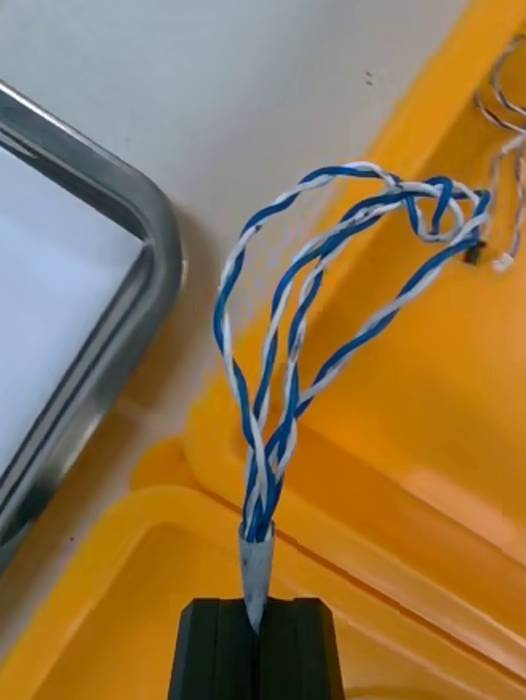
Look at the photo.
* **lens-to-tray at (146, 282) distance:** 0.25 meters.
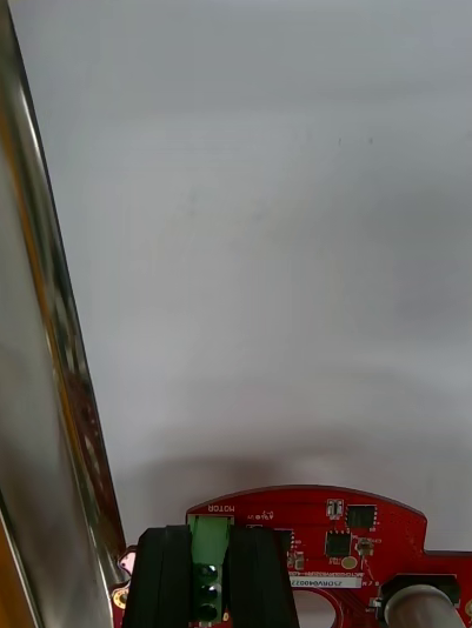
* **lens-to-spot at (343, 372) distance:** 0.12 meters.
